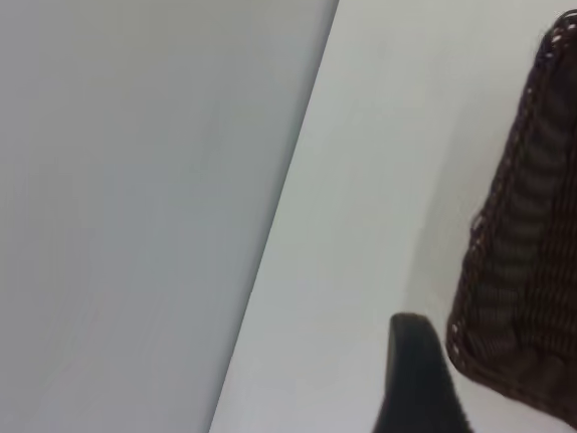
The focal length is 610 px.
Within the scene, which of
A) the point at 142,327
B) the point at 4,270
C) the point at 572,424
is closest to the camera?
the point at 572,424

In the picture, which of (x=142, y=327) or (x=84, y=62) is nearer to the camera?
(x=84, y=62)

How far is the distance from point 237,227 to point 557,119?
1.304 feet

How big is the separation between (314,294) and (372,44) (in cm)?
31.0

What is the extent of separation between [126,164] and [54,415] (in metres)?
0.272

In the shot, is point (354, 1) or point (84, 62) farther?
point (354, 1)

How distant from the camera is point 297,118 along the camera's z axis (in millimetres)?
806

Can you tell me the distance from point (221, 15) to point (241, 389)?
1.411ft

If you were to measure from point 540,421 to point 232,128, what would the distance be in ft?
1.472

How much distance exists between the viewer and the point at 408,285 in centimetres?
65.6

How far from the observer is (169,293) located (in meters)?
0.723

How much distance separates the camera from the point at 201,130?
0.695m

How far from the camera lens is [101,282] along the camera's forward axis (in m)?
0.650

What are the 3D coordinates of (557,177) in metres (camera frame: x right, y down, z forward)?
(0.242, -0.035, 0.554)

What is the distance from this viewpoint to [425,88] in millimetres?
695

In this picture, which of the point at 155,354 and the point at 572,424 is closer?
the point at 572,424

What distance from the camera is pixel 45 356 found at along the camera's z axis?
24.61 inches

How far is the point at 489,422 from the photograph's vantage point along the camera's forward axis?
589 mm

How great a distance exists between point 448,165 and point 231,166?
25.5 cm

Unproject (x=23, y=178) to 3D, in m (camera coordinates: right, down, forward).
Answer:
(-0.236, -0.034, 0.561)

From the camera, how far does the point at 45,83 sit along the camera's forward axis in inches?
21.79

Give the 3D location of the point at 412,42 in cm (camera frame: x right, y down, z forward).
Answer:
(14.4, -20.3, 71.8)

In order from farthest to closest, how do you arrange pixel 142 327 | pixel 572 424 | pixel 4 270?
1. pixel 142 327
2. pixel 4 270
3. pixel 572 424
